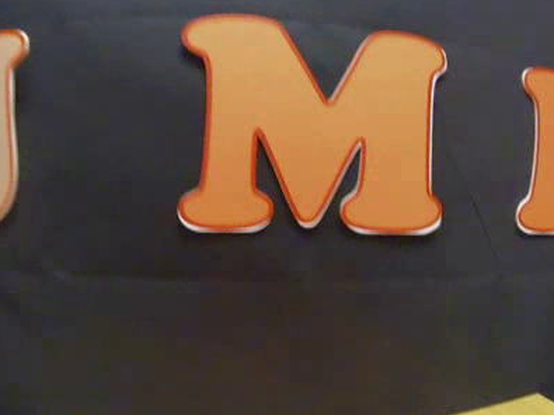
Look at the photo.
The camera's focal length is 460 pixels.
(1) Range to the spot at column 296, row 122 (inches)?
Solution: Its depth is about 23.6 inches.
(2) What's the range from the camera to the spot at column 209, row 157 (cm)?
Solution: It's about 58.5 centimeters away.
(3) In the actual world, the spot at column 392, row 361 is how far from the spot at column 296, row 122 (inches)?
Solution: About 17.7 inches.
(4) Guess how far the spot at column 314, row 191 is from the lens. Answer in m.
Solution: It's 0.615 meters away.
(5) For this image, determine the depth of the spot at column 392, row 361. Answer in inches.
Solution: About 26.9 inches.
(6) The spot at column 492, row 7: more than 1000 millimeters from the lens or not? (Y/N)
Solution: N
